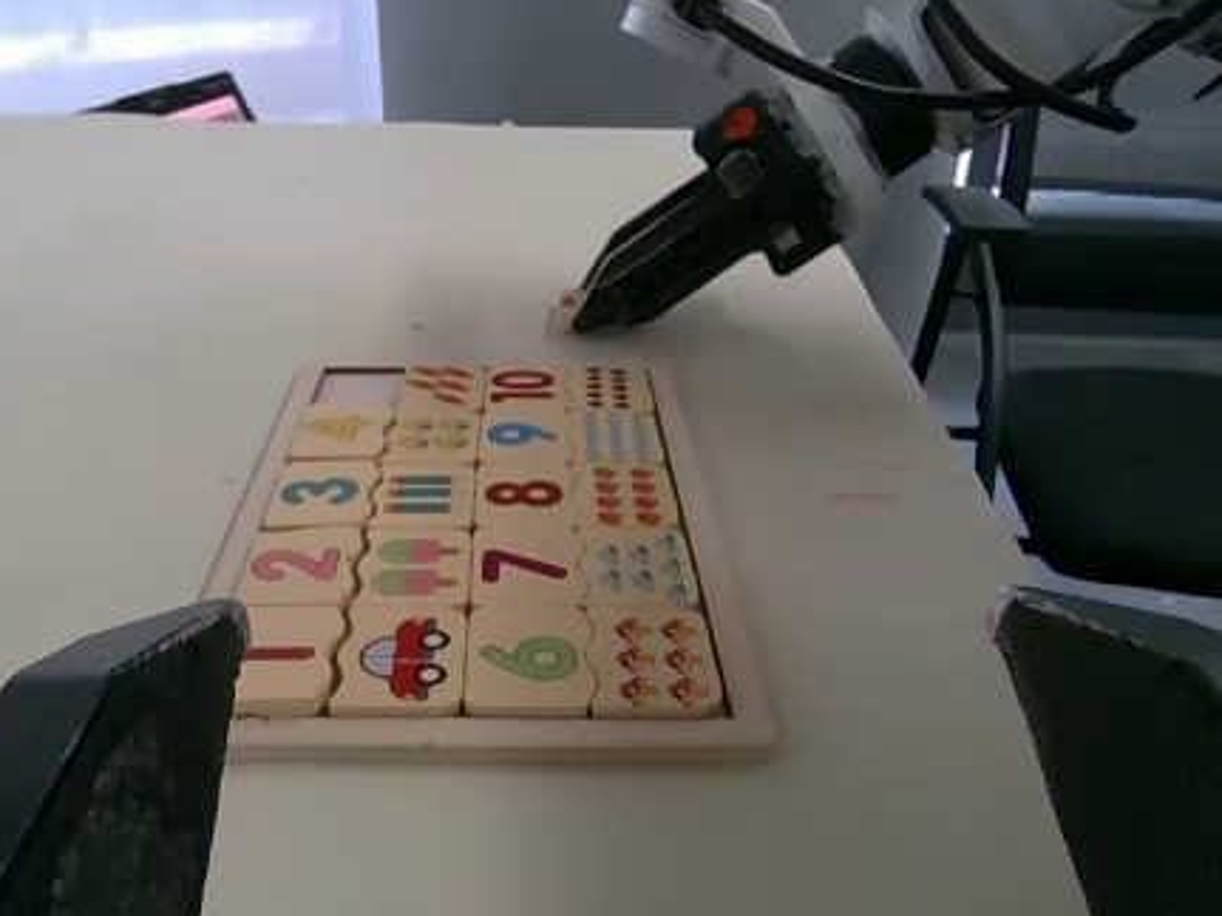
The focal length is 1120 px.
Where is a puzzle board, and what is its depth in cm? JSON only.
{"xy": [472, 557], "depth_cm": 28.5}
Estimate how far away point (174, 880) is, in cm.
8.3
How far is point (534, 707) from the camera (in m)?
0.234
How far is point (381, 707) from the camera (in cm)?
23.4
